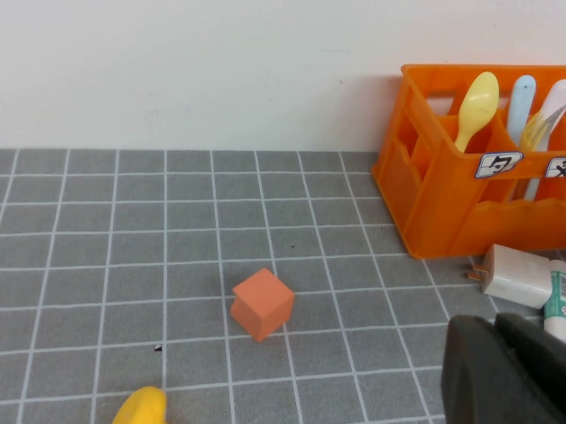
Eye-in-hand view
Q1. How much farther from the viewer is the spot at pixel x=92, y=213 than the spot at pixel x=27, y=352, in m?
A1. 0.111 m

Q2. Where along the depth axis is the yellow fork at x=532, y=132, counting from the camera, in m?
A2. 0.489 m

Q3. Please identify which of the spot at pixel x=222, y=383 and the spot at pixel x=559, y=64 is nearest the camera.
A3. The spot at pixel x=222, y=383

